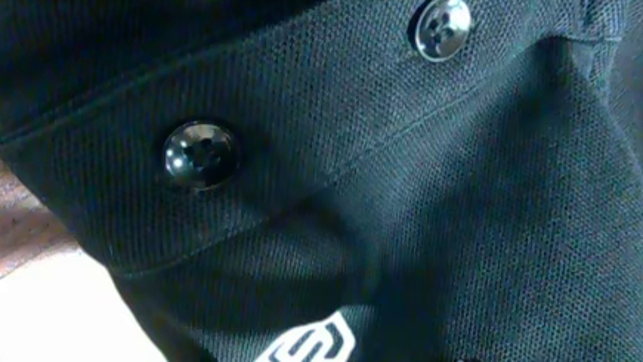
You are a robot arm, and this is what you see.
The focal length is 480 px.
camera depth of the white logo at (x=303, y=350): 3.7in
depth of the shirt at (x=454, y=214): 4.0in
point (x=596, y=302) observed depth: 3.9in
